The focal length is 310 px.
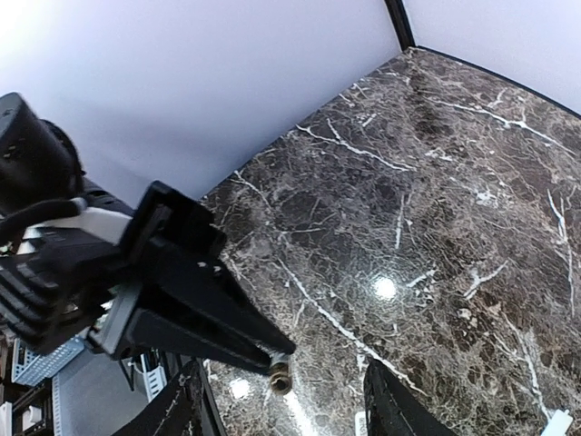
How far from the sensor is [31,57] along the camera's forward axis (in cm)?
37.3

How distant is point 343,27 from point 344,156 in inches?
12.90

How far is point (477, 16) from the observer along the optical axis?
1.355 ft

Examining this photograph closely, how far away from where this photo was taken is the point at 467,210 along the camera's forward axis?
35.8cm

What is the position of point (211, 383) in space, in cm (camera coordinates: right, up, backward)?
(-10.1, -23.4, -39.3)

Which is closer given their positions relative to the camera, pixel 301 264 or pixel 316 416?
pixel 316 416

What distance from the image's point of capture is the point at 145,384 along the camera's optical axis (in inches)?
17.26

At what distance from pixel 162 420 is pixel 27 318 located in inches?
1.77

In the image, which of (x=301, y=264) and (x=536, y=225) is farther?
(x=301, y=264)

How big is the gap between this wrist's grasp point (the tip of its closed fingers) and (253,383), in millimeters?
320

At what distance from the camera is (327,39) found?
59.6 centimetres

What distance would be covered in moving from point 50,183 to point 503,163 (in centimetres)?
49.8

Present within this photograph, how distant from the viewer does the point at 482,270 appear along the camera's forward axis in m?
0.308

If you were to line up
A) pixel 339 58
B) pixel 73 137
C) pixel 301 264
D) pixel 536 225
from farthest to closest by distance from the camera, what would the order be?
pixel 339 58 → pixel 73 137 → pixel 301 264 → pixel 536 225

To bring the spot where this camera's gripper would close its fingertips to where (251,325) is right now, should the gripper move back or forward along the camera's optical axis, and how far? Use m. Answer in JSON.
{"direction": "forward", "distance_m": 0.048}

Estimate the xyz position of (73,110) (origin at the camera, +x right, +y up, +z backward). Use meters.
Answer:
(-0.388, 0.202, -0.468)

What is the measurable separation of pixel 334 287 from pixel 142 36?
1.719 ft

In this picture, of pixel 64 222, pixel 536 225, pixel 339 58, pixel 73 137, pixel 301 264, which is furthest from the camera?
pixel 339 58

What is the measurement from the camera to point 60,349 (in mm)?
533

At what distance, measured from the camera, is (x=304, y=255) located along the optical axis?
17.53 inches

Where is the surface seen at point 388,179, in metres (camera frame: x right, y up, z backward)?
(0.160, 0.059, -0.448)

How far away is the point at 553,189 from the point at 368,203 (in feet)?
0.895

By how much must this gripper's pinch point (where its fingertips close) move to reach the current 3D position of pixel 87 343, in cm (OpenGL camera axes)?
(-10.5, -1.5, -4.2)

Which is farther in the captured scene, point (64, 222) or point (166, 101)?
point (166, 101)

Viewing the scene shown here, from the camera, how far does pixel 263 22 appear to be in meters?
0.526

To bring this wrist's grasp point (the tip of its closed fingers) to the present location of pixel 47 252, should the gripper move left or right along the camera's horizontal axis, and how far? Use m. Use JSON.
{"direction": "left", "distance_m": 0.062}

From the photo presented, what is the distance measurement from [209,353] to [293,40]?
2.015ft
